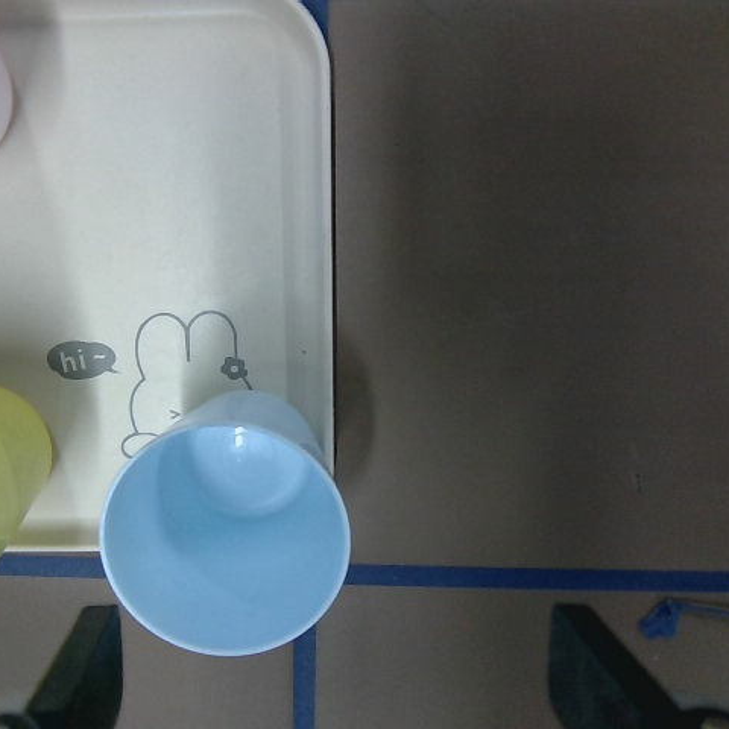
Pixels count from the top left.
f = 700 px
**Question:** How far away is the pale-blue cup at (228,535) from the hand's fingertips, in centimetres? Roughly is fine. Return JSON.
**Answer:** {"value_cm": 13}

